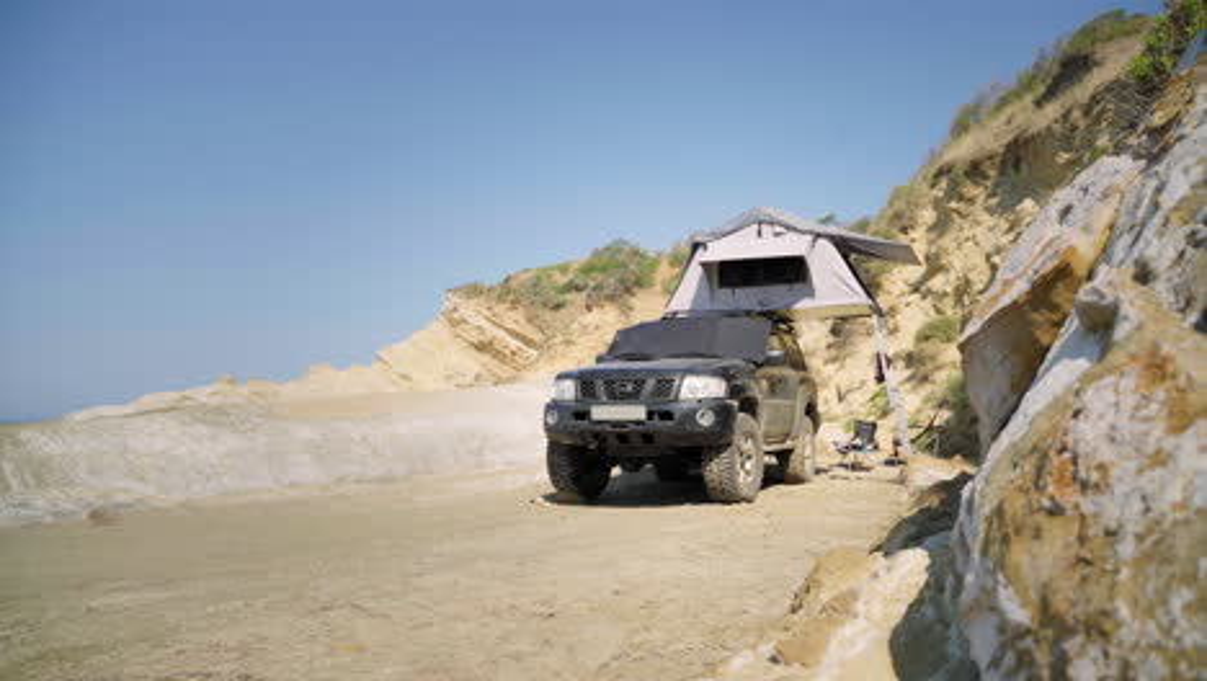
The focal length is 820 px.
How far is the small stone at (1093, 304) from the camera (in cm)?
223.9
